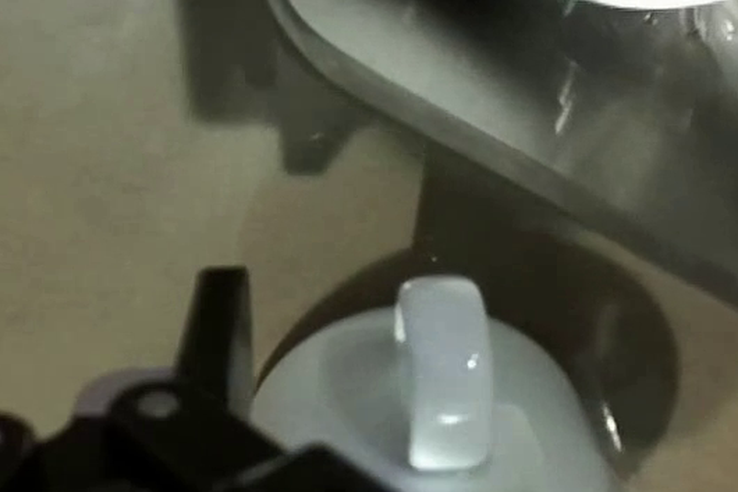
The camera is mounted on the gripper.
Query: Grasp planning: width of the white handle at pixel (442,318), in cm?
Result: 1.3 cm.
